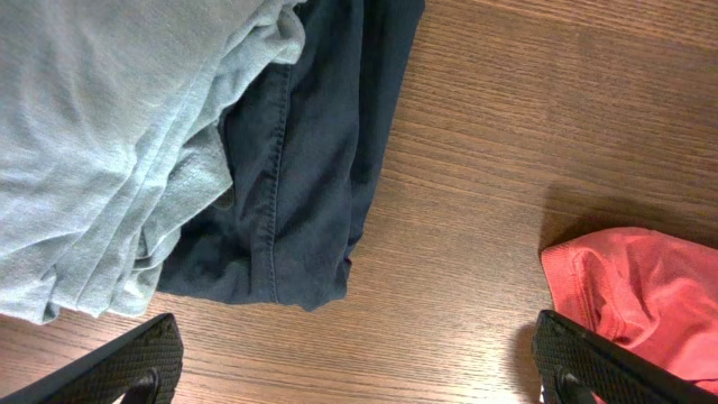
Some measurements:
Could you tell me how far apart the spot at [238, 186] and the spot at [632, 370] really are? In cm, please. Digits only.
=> 16.5
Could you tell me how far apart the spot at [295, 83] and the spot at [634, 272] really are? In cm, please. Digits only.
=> 20.9
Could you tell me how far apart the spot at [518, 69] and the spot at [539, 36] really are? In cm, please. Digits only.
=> 1.9
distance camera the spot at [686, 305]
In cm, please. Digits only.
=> 19.5
